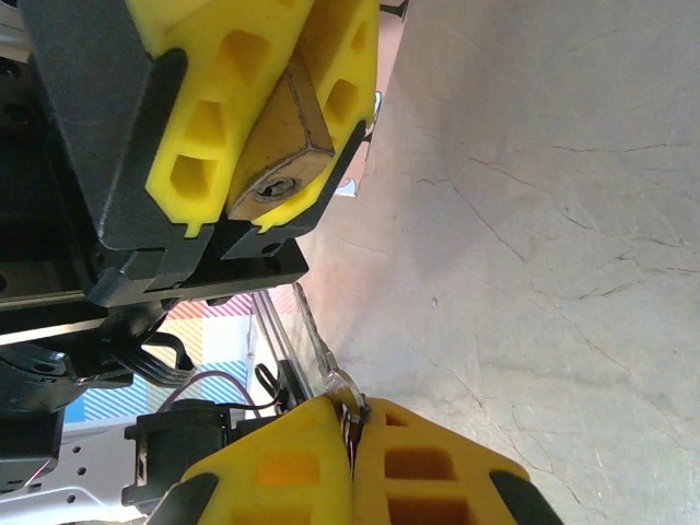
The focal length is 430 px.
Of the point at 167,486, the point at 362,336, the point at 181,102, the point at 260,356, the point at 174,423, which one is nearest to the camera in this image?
the point at 181,102

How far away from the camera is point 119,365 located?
139 mm

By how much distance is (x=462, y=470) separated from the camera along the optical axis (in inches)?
2.47

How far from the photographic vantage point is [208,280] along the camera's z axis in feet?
0.377

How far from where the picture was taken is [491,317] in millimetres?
180

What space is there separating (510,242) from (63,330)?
15.1 centimetres

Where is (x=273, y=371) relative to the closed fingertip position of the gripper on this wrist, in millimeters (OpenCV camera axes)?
(-92, 101, 453)

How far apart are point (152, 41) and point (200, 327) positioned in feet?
2.166

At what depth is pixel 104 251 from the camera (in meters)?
0.089

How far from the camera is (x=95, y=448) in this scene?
328 millimetres

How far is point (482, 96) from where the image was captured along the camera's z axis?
0.183 metres

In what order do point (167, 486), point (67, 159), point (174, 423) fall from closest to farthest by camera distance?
1. point (67, 159)
2. point (167, 486)
3. point (174, 423)

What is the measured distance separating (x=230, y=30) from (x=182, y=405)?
1.194 feet

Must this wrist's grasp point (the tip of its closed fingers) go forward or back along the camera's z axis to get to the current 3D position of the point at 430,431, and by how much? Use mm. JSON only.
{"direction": "back", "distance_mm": 18}

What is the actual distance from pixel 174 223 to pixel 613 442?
0.140 metres

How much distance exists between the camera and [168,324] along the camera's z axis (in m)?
0.655

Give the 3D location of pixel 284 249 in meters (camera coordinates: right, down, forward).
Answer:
(-0.020, -0.005, 0.142)

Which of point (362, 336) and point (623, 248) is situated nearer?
point (623, 248)

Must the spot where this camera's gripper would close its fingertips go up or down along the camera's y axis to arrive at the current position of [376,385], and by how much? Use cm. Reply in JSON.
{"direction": "down", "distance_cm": 4.4}

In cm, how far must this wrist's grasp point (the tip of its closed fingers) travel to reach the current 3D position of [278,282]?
6.2

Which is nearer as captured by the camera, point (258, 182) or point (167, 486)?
point (258, 182)

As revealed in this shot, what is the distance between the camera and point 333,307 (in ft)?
1.157

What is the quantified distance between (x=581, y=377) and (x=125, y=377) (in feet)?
0.522

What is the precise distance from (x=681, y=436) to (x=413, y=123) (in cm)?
18.0

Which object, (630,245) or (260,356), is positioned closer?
(630,245)

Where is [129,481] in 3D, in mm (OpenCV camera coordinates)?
(-162, 164, 320)

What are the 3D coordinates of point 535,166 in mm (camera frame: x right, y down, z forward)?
(70, -36, 157)
